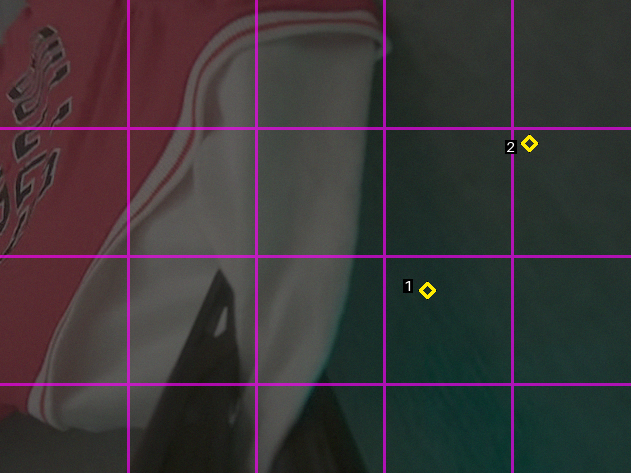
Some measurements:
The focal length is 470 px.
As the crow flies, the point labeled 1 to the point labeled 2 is 1.6 inches.
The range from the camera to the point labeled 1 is 4.8 inches.
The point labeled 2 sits 4.5 inches from the camera.
